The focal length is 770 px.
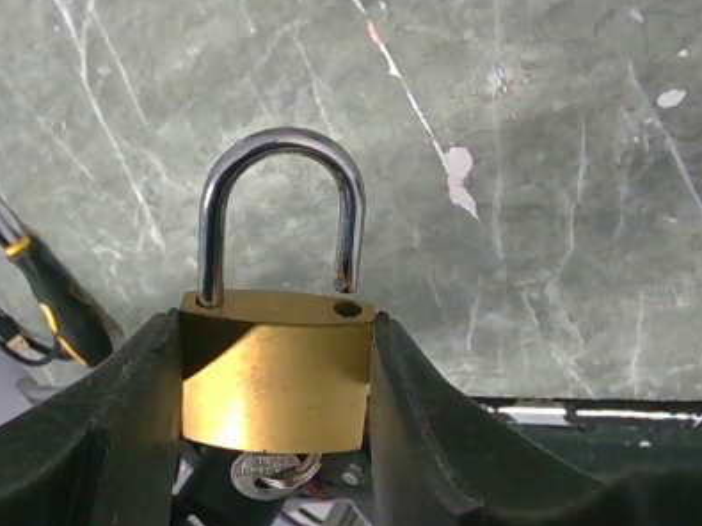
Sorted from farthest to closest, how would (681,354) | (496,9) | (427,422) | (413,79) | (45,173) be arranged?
1. (45,173)
2. (681,354)
3. (413,79)
4. (496,9)
5. (427,422)

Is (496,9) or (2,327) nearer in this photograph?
(496,9)

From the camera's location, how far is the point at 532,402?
0.366 meters

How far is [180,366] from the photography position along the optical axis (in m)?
0.135

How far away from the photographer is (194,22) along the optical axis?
0.304m

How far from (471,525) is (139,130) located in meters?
0.345

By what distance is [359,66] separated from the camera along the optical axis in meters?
0.282

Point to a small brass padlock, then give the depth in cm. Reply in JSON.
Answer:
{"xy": [276, 377], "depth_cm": 14.4}

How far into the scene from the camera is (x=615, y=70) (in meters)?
0.239

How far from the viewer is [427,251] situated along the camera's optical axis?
13.00 inches

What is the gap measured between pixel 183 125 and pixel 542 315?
179mm

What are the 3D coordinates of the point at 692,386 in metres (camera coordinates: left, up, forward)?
(-0.133, -0.048, 0.312)

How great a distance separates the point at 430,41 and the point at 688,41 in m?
0.080

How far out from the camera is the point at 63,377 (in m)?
0.637

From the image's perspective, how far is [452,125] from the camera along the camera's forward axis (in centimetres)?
28.1

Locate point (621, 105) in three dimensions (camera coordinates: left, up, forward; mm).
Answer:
(-85, 50, 245)

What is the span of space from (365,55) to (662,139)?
10.4cm

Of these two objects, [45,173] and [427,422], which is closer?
[427,422]
